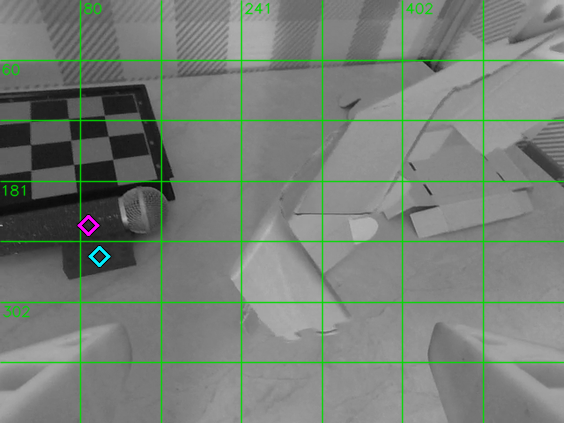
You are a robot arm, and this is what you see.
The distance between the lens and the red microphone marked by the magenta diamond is 13 in.
